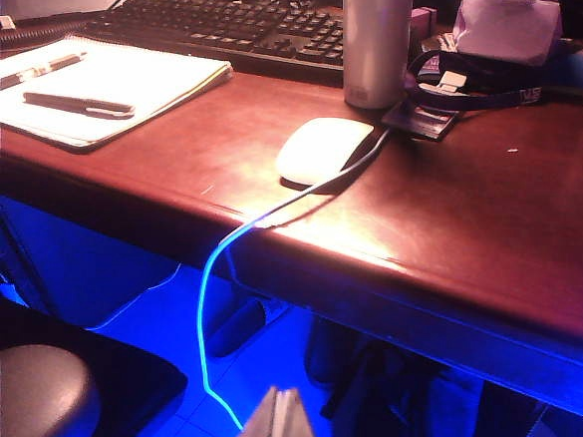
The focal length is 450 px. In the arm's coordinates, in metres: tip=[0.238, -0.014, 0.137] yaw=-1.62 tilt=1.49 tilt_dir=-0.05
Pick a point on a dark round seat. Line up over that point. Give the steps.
Dark round seat: at (46, 398)
Going straight down, the gripper lands: below the image
Error right in the image ≈ -0.186 m
Error up in the image ≈ 0.122 m
Image right, in the arm's axes = (cos(yaw), sin(yaw)) = (cos(-1.62), sin(-1.62)) = (-0.049, -0.999)
Image up, in the arm's axes = (-sin(yaw), cos(yaw)) = (0.999, -0.049)
Move = error right × image right + error up × image up = -0.186 × (-0.049, -0.999) + 0.122 × (0.999, -0.049) = (0.131, 0.180) m
Target = tip + move = (0.238, -0.014) + (0.131, 0.180) = (0.369, 0.166) m
Length of the move = √(0.131² + 0.180²) = 0.223 m
Lined up to begin with (within 0.02 m)? 0.223 ≥ 0.02, so no
